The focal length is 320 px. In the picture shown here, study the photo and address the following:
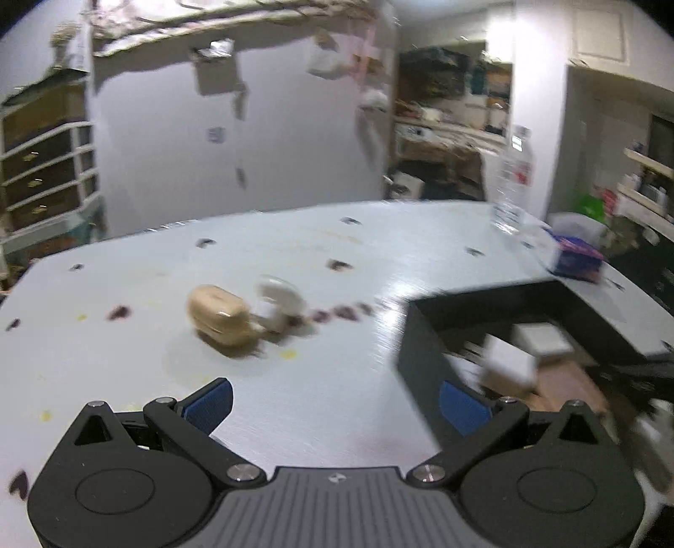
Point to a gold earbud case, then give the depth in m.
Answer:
(221,316), 0.260 m

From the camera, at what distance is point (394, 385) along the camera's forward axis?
249 millimetres

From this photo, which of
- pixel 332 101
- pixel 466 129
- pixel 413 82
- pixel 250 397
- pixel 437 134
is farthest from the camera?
pixel 413 82

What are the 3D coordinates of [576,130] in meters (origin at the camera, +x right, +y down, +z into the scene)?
(1.397, -1.035, 1.203)

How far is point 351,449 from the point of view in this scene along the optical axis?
0.201 m

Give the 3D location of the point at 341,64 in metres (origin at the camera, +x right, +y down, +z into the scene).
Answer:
(0.021, -0.873, 0.881)

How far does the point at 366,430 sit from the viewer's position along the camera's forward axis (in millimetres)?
215

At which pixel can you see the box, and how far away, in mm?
(426, 337), 202 mm

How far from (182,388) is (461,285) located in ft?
1.117

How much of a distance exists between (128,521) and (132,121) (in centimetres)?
120.5

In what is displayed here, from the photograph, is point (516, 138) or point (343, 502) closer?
point (343, 502)

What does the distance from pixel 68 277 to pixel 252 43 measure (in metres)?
0.938

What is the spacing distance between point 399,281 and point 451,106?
3.146 meters

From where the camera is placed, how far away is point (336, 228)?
20.41 inches

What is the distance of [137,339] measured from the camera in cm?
27.9

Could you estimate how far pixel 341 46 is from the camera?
834mm

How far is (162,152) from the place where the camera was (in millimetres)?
887

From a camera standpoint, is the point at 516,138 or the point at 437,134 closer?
the point at 516,138

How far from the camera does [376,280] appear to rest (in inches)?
15.15
